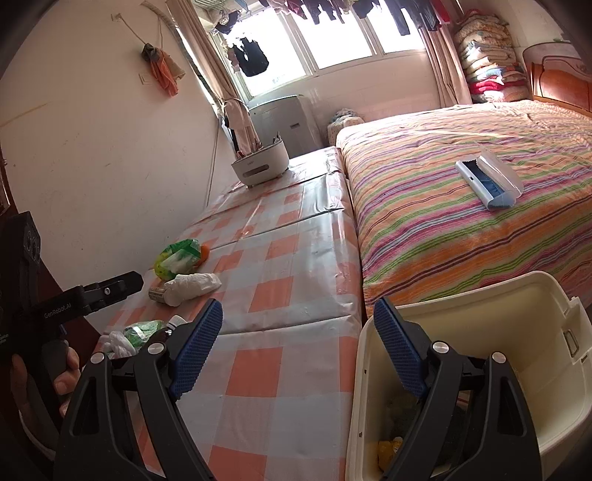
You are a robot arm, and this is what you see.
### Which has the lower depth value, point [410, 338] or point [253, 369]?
Point [410, 338].

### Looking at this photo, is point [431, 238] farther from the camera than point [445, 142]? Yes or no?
No.

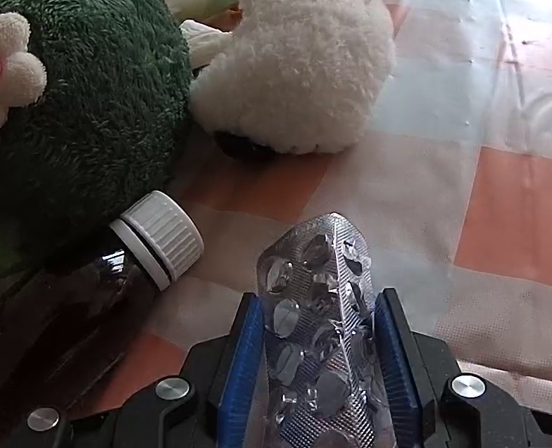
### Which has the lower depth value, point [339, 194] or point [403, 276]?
Point [403, 276].

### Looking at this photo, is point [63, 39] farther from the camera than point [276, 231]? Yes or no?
No.

